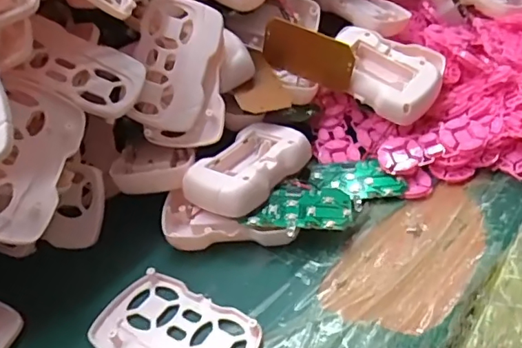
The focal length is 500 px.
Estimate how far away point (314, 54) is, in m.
0.368
